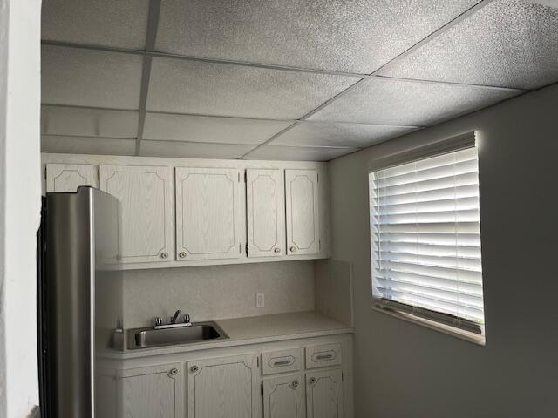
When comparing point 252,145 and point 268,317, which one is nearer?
point 252,145

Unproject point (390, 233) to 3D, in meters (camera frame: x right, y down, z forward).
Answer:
(0.69, 0.15, 2.71)

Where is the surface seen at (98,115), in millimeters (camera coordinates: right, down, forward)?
(-794, -413, 1923)

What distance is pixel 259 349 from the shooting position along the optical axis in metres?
2.99

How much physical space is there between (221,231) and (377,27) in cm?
230

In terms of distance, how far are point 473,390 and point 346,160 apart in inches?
69.1

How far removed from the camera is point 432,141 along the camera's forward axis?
2322 mm

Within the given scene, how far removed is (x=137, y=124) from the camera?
2121 millimetres

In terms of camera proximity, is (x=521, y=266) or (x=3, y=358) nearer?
(x=3, y=358)

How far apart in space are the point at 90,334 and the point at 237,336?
2.24m

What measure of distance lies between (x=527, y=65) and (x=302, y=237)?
2227 millimetres

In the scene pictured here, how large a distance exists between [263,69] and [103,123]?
1016 millimetres

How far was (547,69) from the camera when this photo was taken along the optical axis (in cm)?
146

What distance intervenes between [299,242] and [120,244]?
6.32ft

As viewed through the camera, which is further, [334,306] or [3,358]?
[334,306]

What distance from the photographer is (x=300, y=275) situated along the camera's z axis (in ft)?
12.4

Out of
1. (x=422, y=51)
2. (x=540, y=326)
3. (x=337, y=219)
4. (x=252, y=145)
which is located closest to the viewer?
(x=422, y=51)

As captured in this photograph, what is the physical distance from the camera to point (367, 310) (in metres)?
2.97

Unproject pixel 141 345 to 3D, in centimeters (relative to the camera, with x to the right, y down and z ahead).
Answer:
(-99, 98, 315)

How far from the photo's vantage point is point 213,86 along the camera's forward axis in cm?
157

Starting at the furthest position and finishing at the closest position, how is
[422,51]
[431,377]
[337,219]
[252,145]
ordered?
[337,219], [252,145], [431,377], [422,51]

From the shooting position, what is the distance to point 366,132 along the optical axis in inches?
96.3

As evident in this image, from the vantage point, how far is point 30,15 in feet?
0.92
